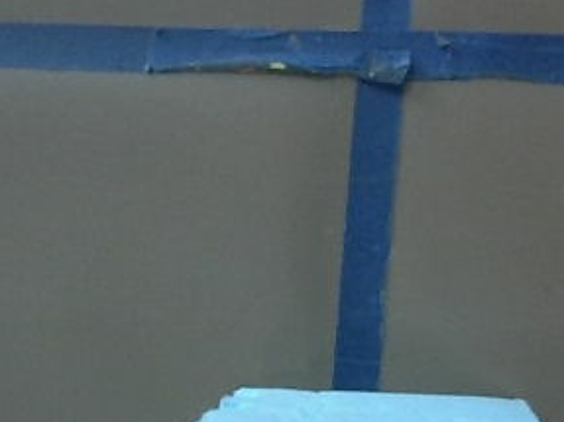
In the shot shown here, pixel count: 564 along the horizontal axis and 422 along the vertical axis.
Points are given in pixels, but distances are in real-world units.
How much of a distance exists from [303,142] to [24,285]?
6.9 centimetres

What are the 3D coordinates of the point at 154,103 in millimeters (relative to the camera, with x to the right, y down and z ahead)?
(-27, -23, 200)

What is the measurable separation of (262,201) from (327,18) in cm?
4.0

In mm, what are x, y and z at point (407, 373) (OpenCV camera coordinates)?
(26, 34, 189)

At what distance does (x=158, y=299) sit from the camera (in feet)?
0.647

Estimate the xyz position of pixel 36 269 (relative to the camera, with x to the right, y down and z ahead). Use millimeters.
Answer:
(-54, 13, 202)

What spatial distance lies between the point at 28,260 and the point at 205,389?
49 millimetres

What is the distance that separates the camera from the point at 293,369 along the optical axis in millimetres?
192

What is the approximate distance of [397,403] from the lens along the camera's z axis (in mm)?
176

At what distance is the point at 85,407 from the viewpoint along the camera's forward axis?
19.8 cm

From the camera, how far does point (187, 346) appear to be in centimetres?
19.6

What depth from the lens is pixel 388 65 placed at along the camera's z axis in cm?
19.2

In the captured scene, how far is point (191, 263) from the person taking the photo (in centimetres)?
19.7

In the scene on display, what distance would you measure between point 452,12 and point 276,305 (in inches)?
2.77

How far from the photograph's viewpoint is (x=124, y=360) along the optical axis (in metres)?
0.198

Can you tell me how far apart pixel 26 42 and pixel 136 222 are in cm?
4.7

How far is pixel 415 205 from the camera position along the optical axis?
0.625ft

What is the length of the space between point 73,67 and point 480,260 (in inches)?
3.80
